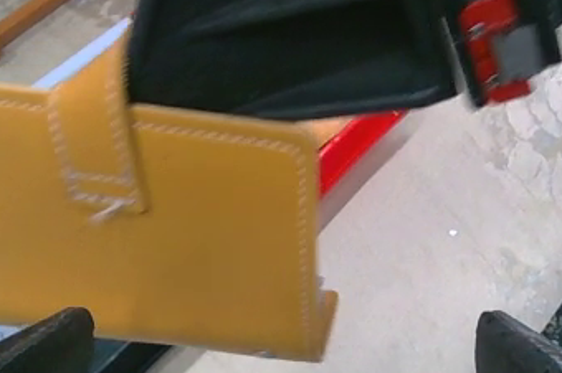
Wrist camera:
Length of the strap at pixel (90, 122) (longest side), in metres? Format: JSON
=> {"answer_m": 0.036}
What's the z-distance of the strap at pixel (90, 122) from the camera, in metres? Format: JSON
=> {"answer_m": 0.145}
